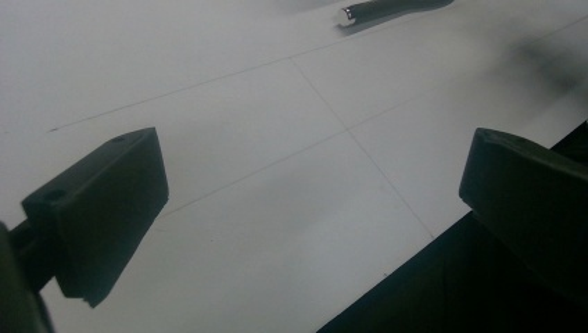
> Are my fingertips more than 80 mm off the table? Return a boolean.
True
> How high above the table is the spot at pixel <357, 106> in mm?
0 mm
